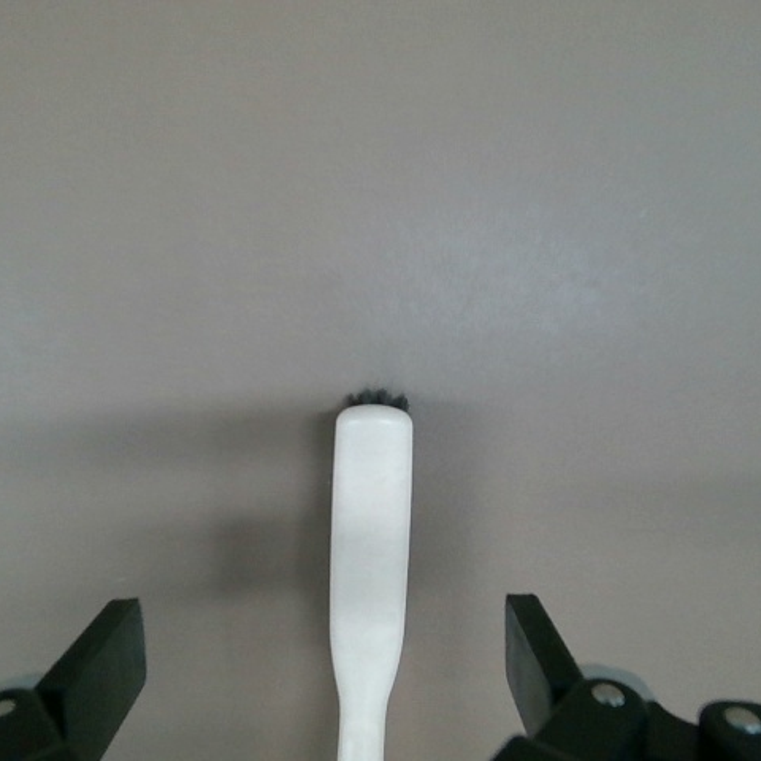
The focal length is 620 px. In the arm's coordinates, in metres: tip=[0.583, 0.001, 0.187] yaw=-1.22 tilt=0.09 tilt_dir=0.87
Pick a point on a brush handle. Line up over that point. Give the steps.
Brush handle: pixel (370, 538)
Where the gripper would land: (353, 495)
Error right in the picture: about 0.007 m
Error up in the picture: about -0.021 m
Picture right, in the arm's axes = (cos(yaw), sin(yaw)) = (cos(-1.22), sin(-1.22)) = (0.344, -0.939)
Picture up, in the arm's axes = (-sin(yaw), cos(yaw)) = (0.939, 0.344)
Move = error right * picture right + error up * picture up = 0.007 * (0.344, -0.939) + (-0.021) * (0.939, 0.344) = (-0.017, -0.014) m
New position = tip + move = (0.583, 0.001) + (-0.017, -0.014) = (0.566, -0.013) m
Length of the move = sqrt((-0.017)^2 + (-0.014)^2) = 0.022 m
Lined up before the move (within 0.02 m)? 0.022 >= 0.02, so no
